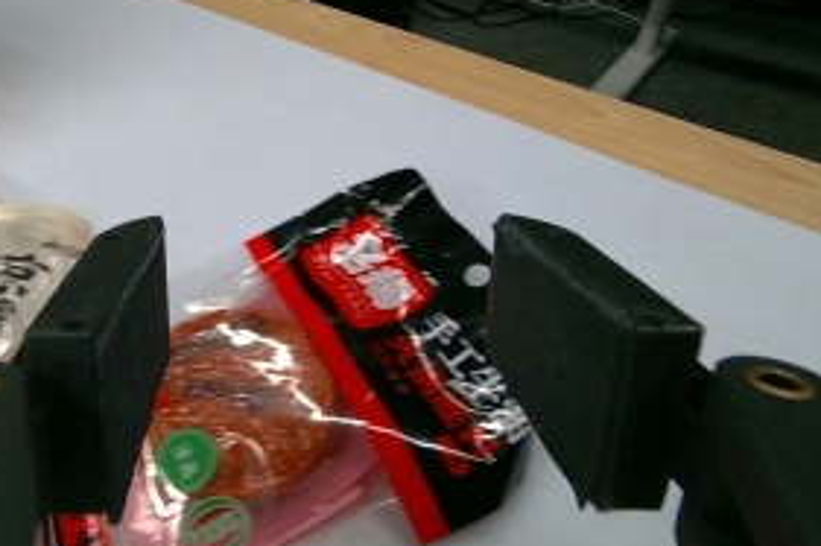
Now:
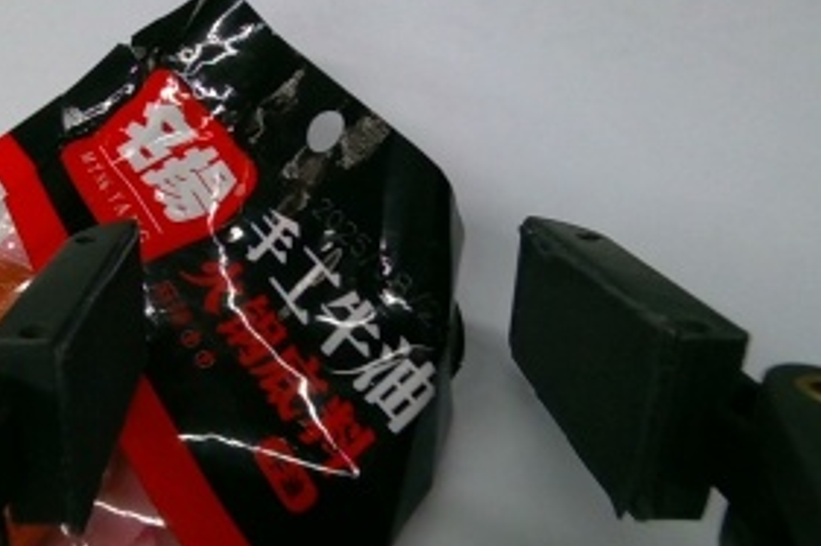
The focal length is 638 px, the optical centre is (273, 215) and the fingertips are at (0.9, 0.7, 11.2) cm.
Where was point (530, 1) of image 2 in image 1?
[586, 209]
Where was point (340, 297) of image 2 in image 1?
[482, 369]
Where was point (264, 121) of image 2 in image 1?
[436, 260]
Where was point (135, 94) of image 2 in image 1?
[348, 225]
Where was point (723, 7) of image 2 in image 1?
[708, 240]
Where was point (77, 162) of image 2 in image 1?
[310, 260]
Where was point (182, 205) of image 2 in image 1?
[383, 300]
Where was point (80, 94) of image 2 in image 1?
[312, 218]
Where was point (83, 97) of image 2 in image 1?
[313, 220]
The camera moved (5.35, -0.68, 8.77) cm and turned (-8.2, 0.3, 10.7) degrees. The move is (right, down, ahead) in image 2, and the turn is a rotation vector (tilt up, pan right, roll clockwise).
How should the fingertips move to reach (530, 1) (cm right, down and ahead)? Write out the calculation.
Same point in image 1: (586, 209)
Lens distortion: small
With the camera's turn undone = (586, 209) rotated by (8.2, -0.3, -10.7) degrees = (572, 59)
Disparity in y = 59 − 1 = 58 px
Pixels from centre = 59 − 215 = -156 px
Depth = (focal length × move down − pixels from centre × move ahead) ÷ disparity = (638 × (-0.68) − (-156) × 8.77) ÷ 58 = (-433.84 − (-1368.12)) ÷ 58 = 934.28 ÷ 58 = 16.1 cm
Right of the camera = (x − centre x) × depth ÷ focal length = (530 − 273) × 16.1 ÷ 638 = 6.5 cm
Down from the camera = (y − centre y) × depth ÷ focal length = (1 − 215) × 16.1 ÷ 638 = -5.4 cm
Offset = (right, down, depth) − fingertips = (6.5, -5.4, 16.1) − (0.9, 0.7, 11.2) = (5.6, -6.1, 4.9) cm
Between the fingers? no
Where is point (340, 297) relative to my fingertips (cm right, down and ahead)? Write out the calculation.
Same point in image 1: (482, 369)
Lens distortion: small
With the camera's turn undone = (482, 369) rotated by (8.2, -0.3, -10.7) degrees = (490, 235)
Disparity in x = 490 − 340 = 150 px
Pixels from centre = 490 − 273 = 217 px
Depth = (focal length × move right − pixels from centre × move ahead) ÷ disparity = (638 × 5.35 − 217 × 8.77) ÷ 150 = (3413.3 − 1903.09) ÷ 150 = 1510.21 ÷ 150 = 10.1 cm
Right of the camera = (x − centre x) × depth ÷ focal length = (340 − 273) × 10.1 ÷ 638 = 1.1 cm
Down from the camera = (y − centre y) × depth ÷ focal length = (297 − 215) × 10.1 ÷ 638 = 1.3 cm
Offset = (right, down, depth) − fingertips = (1.1, 1.3, 10.1) − (0.9, 0.7, 11.2) = (0.2, 0.6, -1.1) cm
Between the fingers? yes
